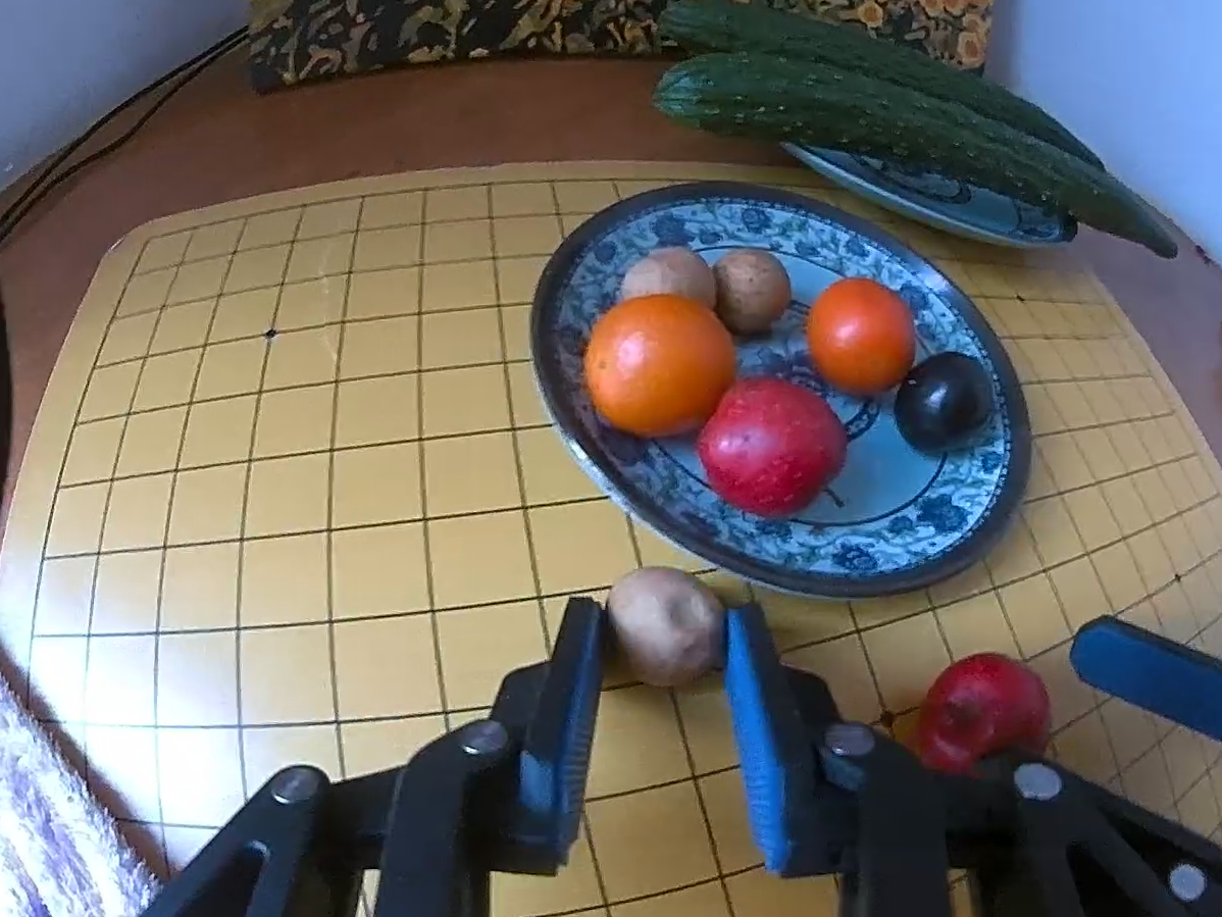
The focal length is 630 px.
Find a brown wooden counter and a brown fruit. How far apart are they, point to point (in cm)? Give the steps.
Brown wooden counter: at (174, 119), depth ≈ 23.1 cm
Brown fruit: at (666, 624), depth ≈ 11.3 cm
Difference across the image ≈ 34.5 cm
Depth difference = 23.1 - 11.3 = 11.8 cm
Straight-line distance = sqrt(difference across the image^2 + depth difference^2) = sqrt(34.5^2 + 11.8^2) = 36.5 cm
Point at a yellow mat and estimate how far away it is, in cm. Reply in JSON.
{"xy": [276, 476], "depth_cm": 13.7}
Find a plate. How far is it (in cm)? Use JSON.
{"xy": [990, 497], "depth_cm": 15.4}
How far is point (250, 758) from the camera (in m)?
0.10
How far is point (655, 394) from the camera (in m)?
0.13
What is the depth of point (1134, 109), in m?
0.35
